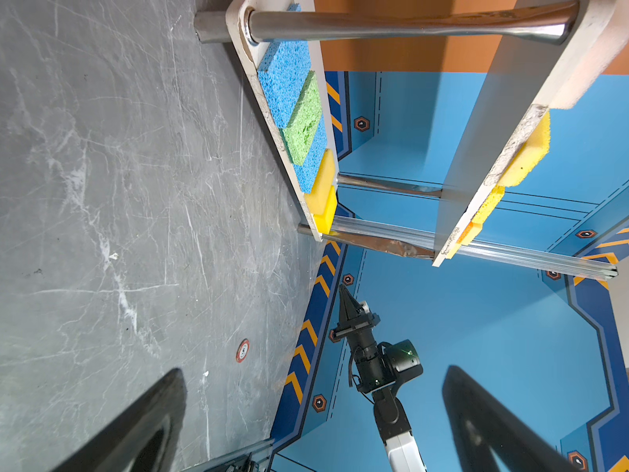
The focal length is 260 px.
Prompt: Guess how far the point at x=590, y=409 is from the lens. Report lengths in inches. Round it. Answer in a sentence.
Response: The photo places the point at x=590, y=409 at a depth of 28 in.

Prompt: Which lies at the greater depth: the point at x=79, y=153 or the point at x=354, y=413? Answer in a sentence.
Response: In terms of distance to the camera, between the point at x=79, y=153 and the point at x=354, y=413 the larger belongs to the point at x=354, y=413.

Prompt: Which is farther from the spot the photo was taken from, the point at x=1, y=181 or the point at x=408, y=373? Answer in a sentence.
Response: Of the point at x=1, y=181 and the point at x=408, y=373, the one sitting further away is the point at x=408, y=373.

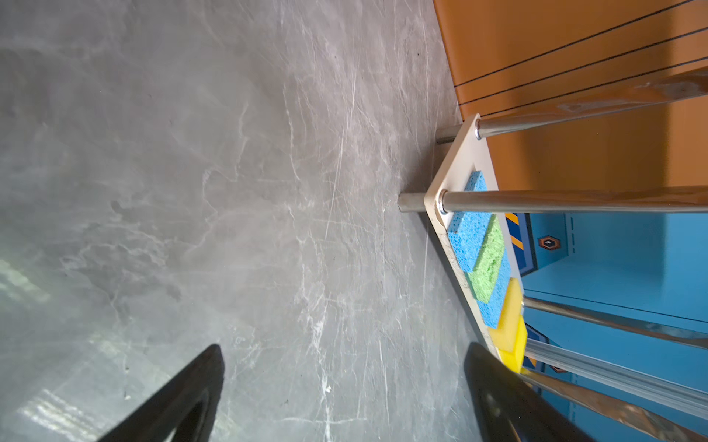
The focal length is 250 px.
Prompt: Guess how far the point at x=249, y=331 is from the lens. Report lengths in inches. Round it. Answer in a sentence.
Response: The photo places the point at x=249, y=331 at a depth of 8 in.

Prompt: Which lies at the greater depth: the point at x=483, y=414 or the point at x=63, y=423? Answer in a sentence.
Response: In terms of distance to the camera, between the point at x=483, y=414 and the point at x=63, y=423 the larger belongs to the point at x=63, y=423.

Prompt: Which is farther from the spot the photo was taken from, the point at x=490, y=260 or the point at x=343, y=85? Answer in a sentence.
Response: Of the point at x=490, y=260 and the point at x=343, y=85, the one sitting further away is the point at x=490, y=260.

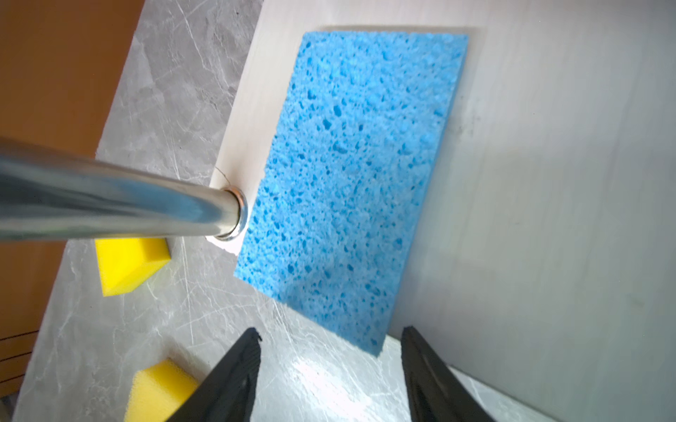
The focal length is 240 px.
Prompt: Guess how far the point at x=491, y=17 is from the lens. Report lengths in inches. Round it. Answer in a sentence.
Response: The photo places the point at x=491, y=17 at a depth of 4 in.

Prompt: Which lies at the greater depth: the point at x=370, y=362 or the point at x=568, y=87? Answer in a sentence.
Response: In terms of distance to the camera, between the point at x=370, y=362 and the point at x=568, y=87 the larger belongs to the point at x=370, y=362.

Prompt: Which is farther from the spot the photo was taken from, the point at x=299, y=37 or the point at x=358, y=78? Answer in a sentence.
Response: Of the point at x=299, y=37 and the point at x=358, y=78, the one sitting further away is the point at x=299, y=37.

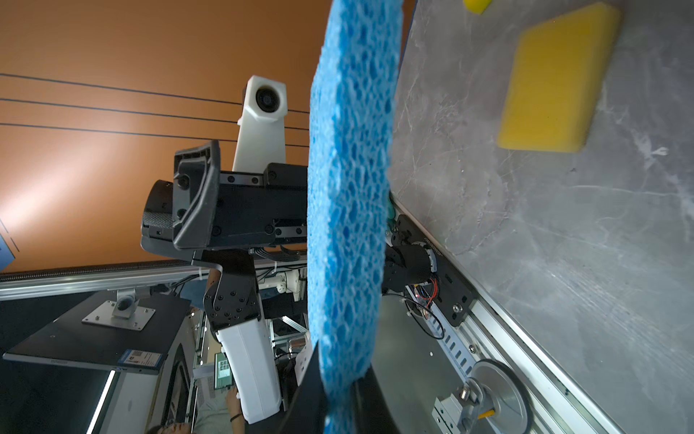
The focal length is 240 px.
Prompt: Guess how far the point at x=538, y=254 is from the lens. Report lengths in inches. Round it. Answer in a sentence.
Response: The photo places the point at x=538, y=254 at a depth of 10 in.

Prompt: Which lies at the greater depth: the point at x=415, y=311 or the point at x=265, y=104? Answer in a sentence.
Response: In terms of distance to the camera, between the point at x=415, y=311 and the point at x=265, y=104 the larger belongs to the point at x=415, y=311.

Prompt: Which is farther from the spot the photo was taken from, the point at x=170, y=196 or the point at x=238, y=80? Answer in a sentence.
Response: Of the point at x=170, y=196 and the point at x=238, y=80, the one sitting further away is the point at x=238, y=80.

